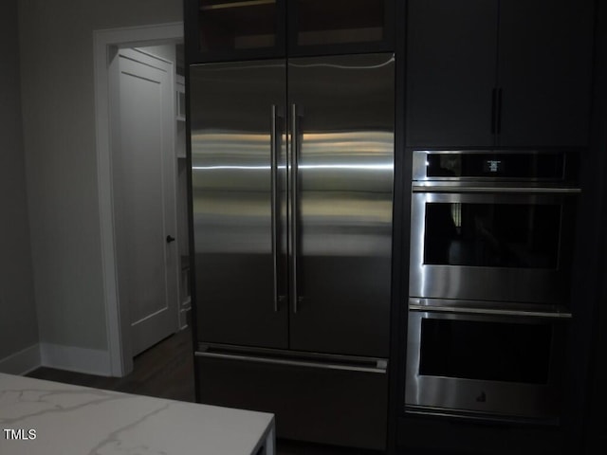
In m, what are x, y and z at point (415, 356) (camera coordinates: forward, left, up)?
(2.14, -0.55, -0.64)

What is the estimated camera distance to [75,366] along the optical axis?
3295 millimetres

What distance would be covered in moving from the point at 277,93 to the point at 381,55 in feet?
1.72

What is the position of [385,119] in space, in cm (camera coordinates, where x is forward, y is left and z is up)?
(203, -38, 50)

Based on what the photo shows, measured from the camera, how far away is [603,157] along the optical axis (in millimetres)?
1898

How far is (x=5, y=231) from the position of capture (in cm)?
306

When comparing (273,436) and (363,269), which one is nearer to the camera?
(273,436)

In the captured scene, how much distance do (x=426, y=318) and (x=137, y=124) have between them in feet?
8.84

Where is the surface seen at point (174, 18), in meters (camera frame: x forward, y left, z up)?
(2.85, 0.85, 1.37)

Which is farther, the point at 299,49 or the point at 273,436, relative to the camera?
the point at 299,49

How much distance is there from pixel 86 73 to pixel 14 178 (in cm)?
93

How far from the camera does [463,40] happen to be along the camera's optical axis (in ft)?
6.48

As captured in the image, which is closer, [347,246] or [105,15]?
[347,246]

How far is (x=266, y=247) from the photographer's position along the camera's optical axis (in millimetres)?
2211

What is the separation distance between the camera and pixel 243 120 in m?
2.18

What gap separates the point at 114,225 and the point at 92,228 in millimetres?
184

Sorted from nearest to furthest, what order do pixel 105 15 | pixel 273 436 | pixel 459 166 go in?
pixel 273 436 → pixel 459 166 → pixel 105 15

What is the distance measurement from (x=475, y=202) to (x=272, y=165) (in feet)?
3.22

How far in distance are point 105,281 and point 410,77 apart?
249 cm

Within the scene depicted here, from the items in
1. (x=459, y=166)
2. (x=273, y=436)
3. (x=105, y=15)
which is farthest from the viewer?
(x=105, y=15)

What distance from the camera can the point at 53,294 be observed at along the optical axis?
329 cm

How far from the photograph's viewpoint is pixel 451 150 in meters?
2.03

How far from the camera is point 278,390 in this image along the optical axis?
7.49ft
